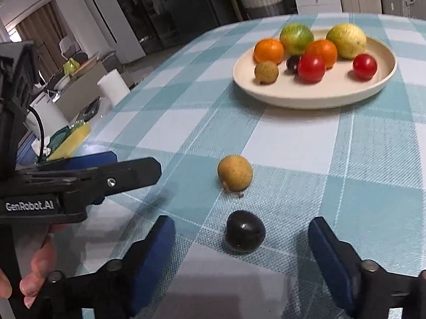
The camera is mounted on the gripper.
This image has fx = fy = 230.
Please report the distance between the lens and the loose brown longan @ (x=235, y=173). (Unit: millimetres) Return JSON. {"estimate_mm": 162}
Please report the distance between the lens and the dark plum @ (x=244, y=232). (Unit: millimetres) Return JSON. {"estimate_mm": 128}
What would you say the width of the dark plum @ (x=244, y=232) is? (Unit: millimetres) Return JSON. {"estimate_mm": 25}
